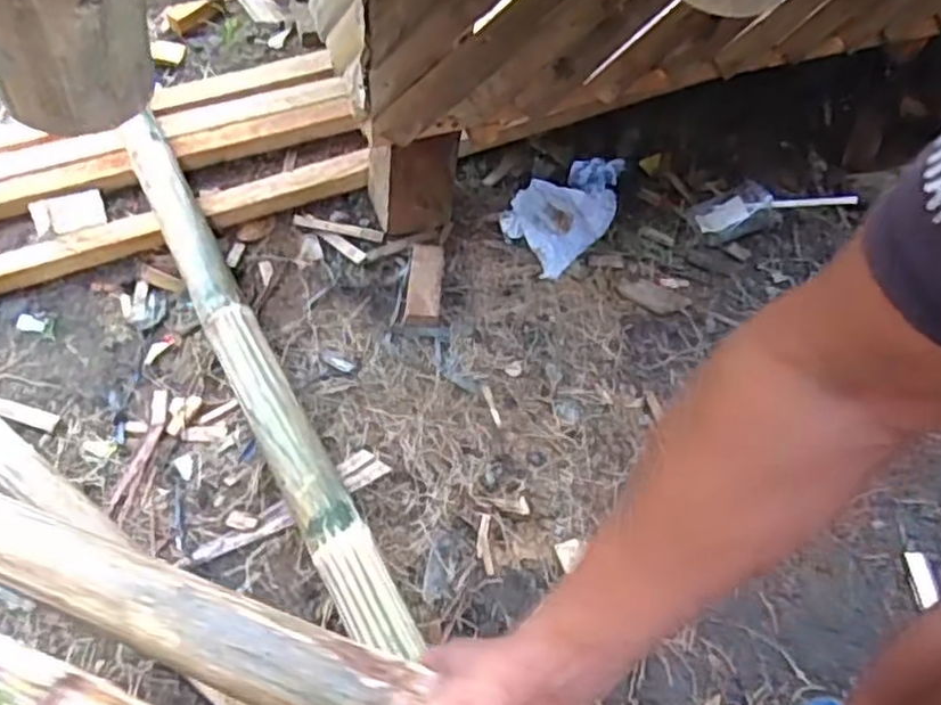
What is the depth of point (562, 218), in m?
1.292
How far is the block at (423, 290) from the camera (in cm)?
121.7
